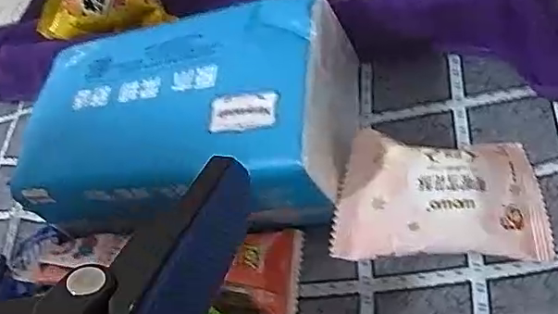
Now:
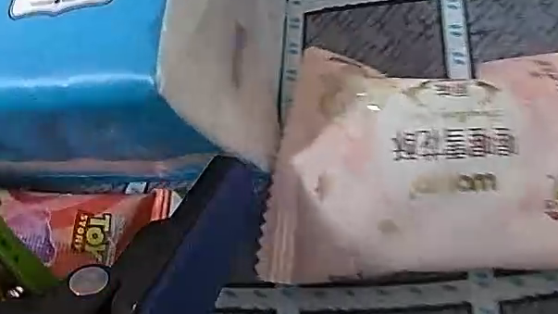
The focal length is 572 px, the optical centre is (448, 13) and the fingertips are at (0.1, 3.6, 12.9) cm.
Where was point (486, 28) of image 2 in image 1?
[480, 127]
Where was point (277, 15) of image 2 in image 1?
[354, 124]
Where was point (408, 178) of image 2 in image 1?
[426, 200]
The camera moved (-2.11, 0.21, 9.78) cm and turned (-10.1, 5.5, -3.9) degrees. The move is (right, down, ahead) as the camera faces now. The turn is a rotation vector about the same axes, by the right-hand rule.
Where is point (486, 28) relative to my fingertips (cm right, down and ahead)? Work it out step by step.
Same point in image 1: (480, 127)
Lens distortion: small
Without the rotation = (480, 127) rotated by (10.1, -5.5, 3.9) degrees = (421, 25)
Disparity in x = 421 - 486 = -65 px
Pixels from centre = 421 - 448 = -27 px
Depth = (focal length * move right - pixels from centre * move ahead) / disparity = (572 * (-2.11) - (-27) * 9.78) / (-65) = (-1206.92 - (-264.06)) / (-65) = -942.86 / (-65) = 14.5 cm
Right of the camera = (x - centre x) * depth / focal length = (486 - 448) * 14.5 / 572 = 1.0 cm
Down from the camera = (y - centre y) * depth / focal length = (28 - 13) * 14.5 / 572 = 0.4 cm
Offset = (right, down, depth) - fingertips = (1.0, 0.4, 14.5) - (0.1, 3.6, 12.9) = (0.9, -3.2, 1.6) cm
Between the fingers? no
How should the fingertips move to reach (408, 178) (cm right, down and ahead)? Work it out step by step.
Same point in image 1: (426, 200)
Lens distortion: too large to triangulate
Depth by eye ~ 10.9 cm
Right of the camera ~ -0.8 cm
Down from the camera ~ 3.3 cm
Offset = (right, down, depth) - fingertips = (-0.8, 3.3, 10.9) - (0.1, 3.6, 12.9) = (-0.9, -0.3, -2.0) cm
Between the fingers? yes
